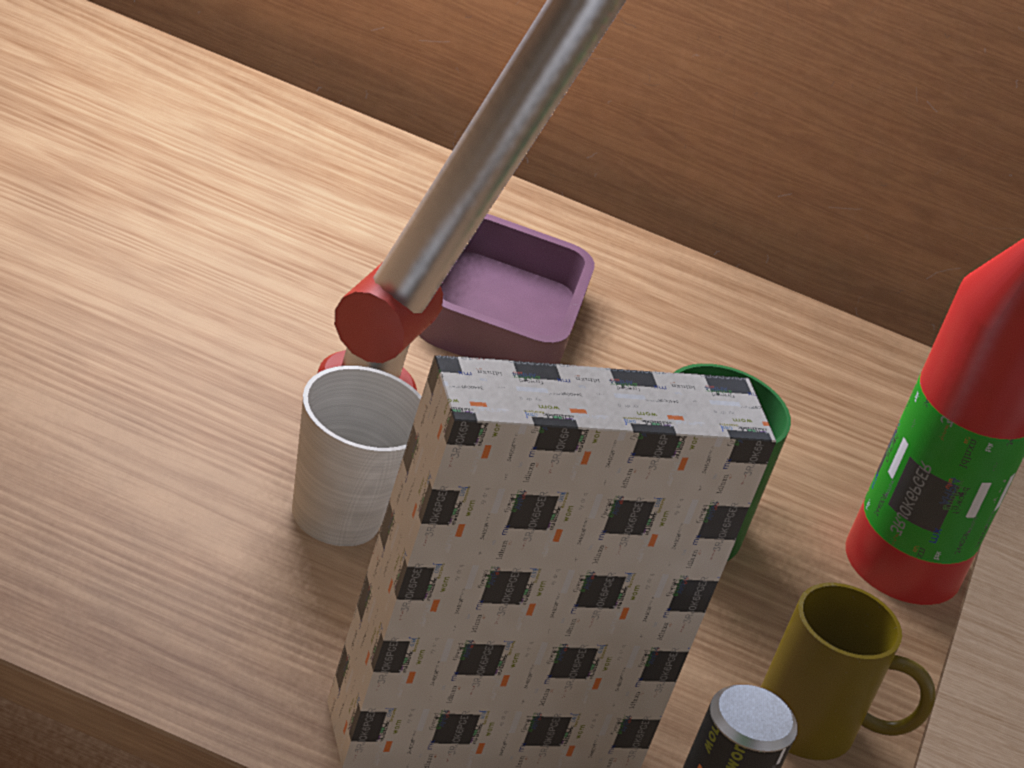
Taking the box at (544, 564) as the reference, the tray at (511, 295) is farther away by 1.7 ft.
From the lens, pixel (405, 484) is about 5.1 ft away.
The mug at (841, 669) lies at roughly 5.6 ft from the camera.
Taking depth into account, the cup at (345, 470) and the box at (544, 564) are 0.8 ft apart.
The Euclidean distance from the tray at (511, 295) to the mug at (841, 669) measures 1.6 ft.
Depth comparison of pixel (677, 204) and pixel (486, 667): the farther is pixel (677, 204).
